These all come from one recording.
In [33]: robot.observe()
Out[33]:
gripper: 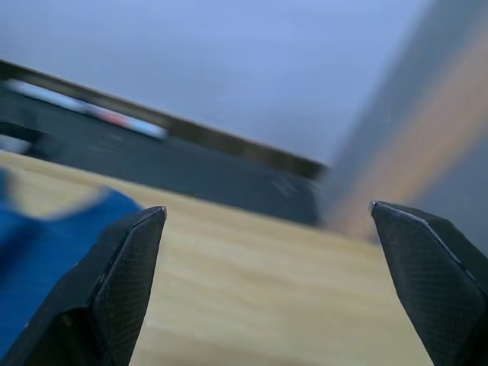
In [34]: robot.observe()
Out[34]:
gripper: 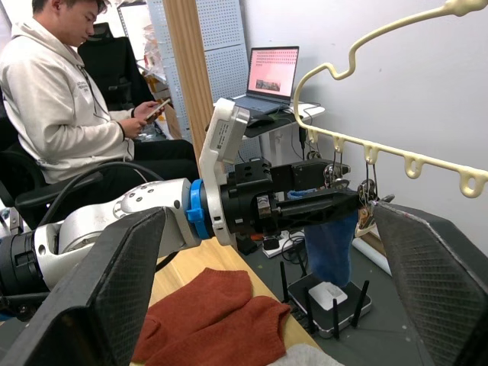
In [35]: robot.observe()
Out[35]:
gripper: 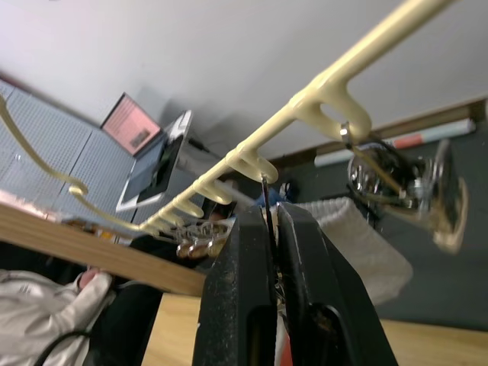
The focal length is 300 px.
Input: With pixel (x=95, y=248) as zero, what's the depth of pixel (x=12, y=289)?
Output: Close to 49.9 centimetres.
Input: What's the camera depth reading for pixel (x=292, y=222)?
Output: 8.0 centimetres.
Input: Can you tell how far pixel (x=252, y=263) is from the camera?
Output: I'd estimate 6.8 centimetres.
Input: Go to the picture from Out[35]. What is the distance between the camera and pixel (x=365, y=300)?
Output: Around 6.3 centimetres.
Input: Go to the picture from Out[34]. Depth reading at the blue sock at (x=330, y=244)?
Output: It's roughly 26.2 centimetres from the lens.
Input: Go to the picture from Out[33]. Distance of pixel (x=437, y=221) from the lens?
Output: It's about 7.6 centimetres away.
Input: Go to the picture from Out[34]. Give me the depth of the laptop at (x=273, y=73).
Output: Looks like 136.5 centimetres.
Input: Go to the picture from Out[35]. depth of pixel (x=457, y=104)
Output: Looks like 96.3 centimetres.
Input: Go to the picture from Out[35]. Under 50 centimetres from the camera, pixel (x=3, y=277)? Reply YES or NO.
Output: NO
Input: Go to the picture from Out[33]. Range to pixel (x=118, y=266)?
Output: Its depth is about 6.7 centimetres.
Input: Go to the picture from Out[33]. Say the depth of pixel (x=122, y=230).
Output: The camera is 7.6 centimetres from pixel (x=122, y=230).
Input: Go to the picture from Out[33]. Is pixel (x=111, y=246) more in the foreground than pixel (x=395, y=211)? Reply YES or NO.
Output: YES
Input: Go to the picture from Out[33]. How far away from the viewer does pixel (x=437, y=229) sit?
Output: It's 7.3 centimetres away.
